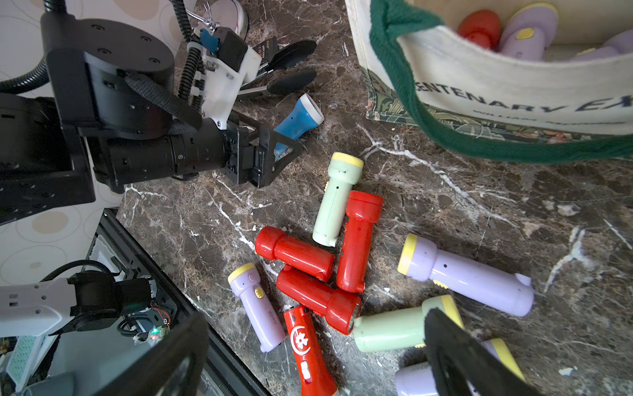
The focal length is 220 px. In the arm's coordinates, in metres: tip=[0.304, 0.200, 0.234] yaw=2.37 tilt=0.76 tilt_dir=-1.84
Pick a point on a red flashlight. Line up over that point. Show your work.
Red flashlight: at (363, 208)
Going straight down, the gripper lands at: (386, 268)
Offset right in the picture ≈ -0.018 m
Offset up in the picture ≈ 0.070 m
Picture right, in the arm's axes = (cos(yaw), sin(yaw)) = (cos(2.37), sin(2.37)) = (-0.717, 0.697)
Picture up, in the arm's axes = (-sin(yaw), cos(yaw)) = (-0.697, -0.717)
Move = offset right × picture right + offset up × picture up = -0.018 × (-0.717, 0.697) + 0.070 × (-0.697, -0.717) = (-0.036, -0.063) m
New position = tip + move = (0.304, 0.200) + (-0.036, -0.063) = (0.268, 0.137) m
Distance to move = √((-0.036)² + (-0.063)²) = 0.073 m
Lined up to begin with (within 0.02 m)? 0.073 ≥ 0.02, so no
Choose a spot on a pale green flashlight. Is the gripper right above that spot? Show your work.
Pale green flashlight: at (346, 165)
Going straight down, the gripper lands at: (386, 268)
Offset right in the picture ≈ -0.038 m
Offset up in the picture ≈ 0.124 m
Picture right, in the arm's axes = (cos(yaw), sin(yaw)) = (cos(2.37), sin(2.37)) = (-0.717, 0.697)
Picture up, in the arm's axes = (-sin(yaw), cos(yaw)) = (-0.697, -0.717)
Move = offset right × picture right + offset up × picture up = -0.038 × (-0.717, 0.697) + 0.124 × (-0.697, -0.717) = (-0.059, -0.115) m
New position = tip + move = (0.304, 0.200) + (-0.059, -0.115) = (0.245, 0.085) m
Distance to move = √((-0.059)² + (-0.115)²) = 0.129 m
Lined up (within 0.02 m)? 0.129 ≥ 0.02, so no
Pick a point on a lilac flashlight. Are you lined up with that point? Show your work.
Lilac flashlight: at (245, 278)
Going straight down, the gripper lands at: (386, 268)
Offset right in the picture ≈ -0.207 m
Offset up in the picture ≈ -0.020 m
Picture right, in the arm's axes = (cos(yaw), sin(yaw)) = (cos(2.37), sin(2.37)) = (-0.717, 0.697)
Picture up, in the arm's axes = (-sin(yaw), cos(yaw)) = (-0.697, -0.717)
Move = offset right × picture right + offset up × picture up = -0.207 × (-0.717, 0.697) + (-0.020) × (-0.697, -0.717) = (0.162, -0.130) m
New position = tip + move = (0.304, 0.200) + (0.162, -0.130) = (0.466, 0.070) m
Distance to move = √(0.162² + (-0.130)²) = 0.208 m
Lined up (within 0.02 m)? 0.208 ≥ 0.02, so no
